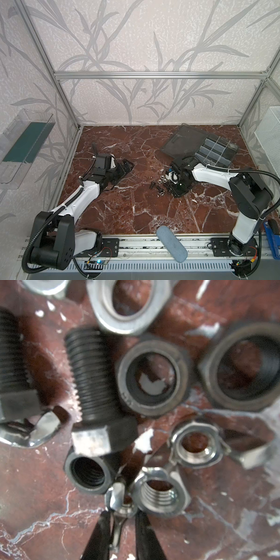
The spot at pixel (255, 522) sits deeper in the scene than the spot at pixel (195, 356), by 1 inch.
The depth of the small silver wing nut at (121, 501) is 3 inches.
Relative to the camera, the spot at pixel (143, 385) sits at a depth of 3 inches.
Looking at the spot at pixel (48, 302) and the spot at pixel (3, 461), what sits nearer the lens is the spot at pixel (48, 302).
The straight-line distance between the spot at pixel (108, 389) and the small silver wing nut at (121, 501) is 2 inches.
